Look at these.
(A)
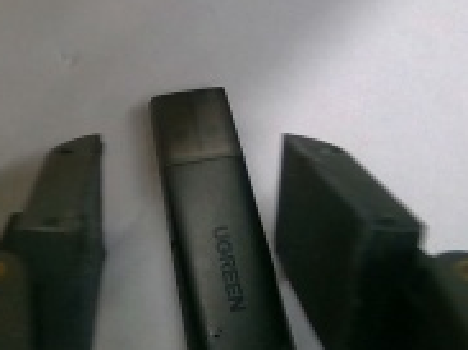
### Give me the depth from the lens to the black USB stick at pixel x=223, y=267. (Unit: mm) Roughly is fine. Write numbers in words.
One hundred two millimetres.

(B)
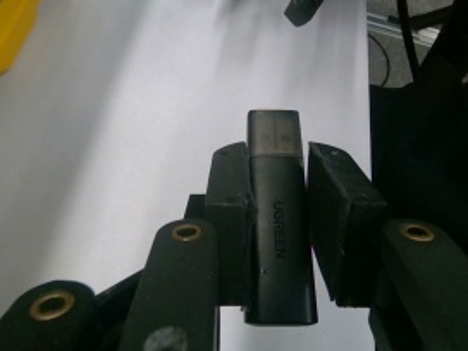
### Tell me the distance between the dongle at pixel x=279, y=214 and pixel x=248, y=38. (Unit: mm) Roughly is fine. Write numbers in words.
Two hundred sixty millimetres.

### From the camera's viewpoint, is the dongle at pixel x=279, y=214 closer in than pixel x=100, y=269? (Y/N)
Y.

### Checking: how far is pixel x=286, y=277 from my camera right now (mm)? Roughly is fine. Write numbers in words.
Eighty-seven millimetres.

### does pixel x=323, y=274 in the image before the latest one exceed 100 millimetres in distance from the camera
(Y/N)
N.

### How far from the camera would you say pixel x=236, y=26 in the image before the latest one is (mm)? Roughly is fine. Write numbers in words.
One hundred thirty millimetres.

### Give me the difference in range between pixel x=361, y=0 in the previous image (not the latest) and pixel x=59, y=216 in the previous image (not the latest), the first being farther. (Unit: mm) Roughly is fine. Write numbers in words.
Sixty-six millimetres.

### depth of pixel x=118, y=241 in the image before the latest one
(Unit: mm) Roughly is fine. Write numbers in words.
One hundred seven millimetres.

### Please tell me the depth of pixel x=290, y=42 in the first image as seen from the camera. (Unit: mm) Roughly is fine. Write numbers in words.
One hundred thirty-one millimetres.

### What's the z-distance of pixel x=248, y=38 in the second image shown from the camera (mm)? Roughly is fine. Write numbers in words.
Three hundred twenty-two millimetres.

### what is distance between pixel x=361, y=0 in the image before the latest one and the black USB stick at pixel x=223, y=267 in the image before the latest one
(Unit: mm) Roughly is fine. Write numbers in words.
Seventy-five millimetres.

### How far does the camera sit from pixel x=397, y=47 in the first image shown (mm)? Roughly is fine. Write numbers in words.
One hundred thirty-five millimetres.

